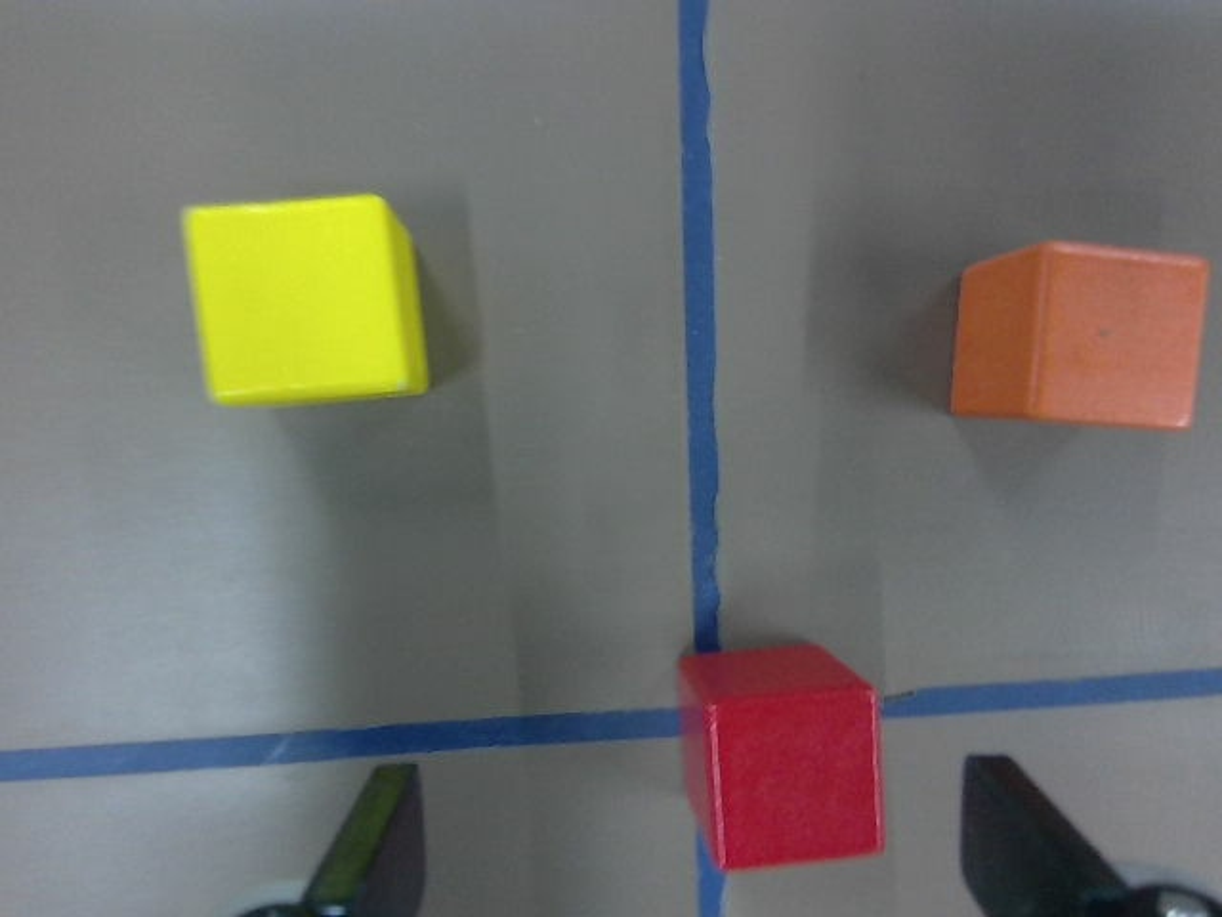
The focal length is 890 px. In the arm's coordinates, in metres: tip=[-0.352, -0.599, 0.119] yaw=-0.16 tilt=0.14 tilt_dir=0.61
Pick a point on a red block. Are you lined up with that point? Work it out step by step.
Red block: pixel (783, 765)
Where the gripper would land: (618, 636)
Gap right in the image ~ 0.041 m
Gap up in the image ~ -0.027 m
Image right, in the arm's axes = (cos(yaw), sin(yaw)) = (cos(-0.16), sin(-0.16)) = (0.987, -0.159)
Image up, in the arm's axes = (-sin(yaw), cos(yaw)) = (0.159, 0.987)
Move = gap right * image right + gap up * image up = 0.041 * (0.987, -0.159) + (-0.027) * (0.159, 0.987) = (0.036, -0.033) m
New position = tip + move = (-0.352, -0.599) + (0.036, -0.033) = (-0.316, -0.632) m
Distance to move = sqrt(0.036**2 + (-0.033)**2) = 0.049 m
Lined up (within 0.02 m)? 0.049 >= 0.02, so no
